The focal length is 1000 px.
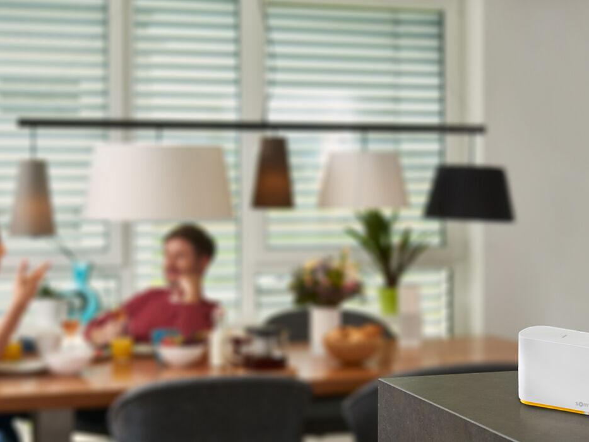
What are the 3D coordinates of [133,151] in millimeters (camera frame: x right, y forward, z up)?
(-383, 2417, 167)

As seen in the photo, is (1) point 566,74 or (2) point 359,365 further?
(2) point 359,365

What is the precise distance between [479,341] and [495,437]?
2279 mm

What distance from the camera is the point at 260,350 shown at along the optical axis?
253cm

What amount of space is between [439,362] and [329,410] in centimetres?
37

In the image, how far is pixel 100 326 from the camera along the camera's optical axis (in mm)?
2905

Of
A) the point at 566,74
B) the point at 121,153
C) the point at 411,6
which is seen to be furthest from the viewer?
the point at 411,6

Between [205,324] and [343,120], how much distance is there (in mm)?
1156

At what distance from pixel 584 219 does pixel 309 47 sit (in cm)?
328

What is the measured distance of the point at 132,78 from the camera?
144 inches

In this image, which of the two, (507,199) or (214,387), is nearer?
(214,387)

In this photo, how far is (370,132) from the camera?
12.4ft

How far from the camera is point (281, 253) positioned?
377 centimetres

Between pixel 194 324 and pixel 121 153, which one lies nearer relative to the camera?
pixel 121 153

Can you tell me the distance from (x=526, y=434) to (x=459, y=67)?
3.43m

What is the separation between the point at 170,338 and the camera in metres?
2.66

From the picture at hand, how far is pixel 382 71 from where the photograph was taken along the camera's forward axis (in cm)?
381

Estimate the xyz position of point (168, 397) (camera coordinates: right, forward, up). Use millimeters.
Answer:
(-253, 2040, -356)

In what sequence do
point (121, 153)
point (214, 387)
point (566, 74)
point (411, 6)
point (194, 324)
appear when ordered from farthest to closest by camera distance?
1. point (411, 6)
2. point (194, 324)
3. point (121, 153)
4. point (214, 387)
5. point (566, 74)

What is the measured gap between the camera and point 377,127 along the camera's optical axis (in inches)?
116

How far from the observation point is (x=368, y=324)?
322 cm

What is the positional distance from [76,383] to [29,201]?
1.99 ft

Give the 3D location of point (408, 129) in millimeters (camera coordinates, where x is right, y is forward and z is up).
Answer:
(340, 2975, 274)
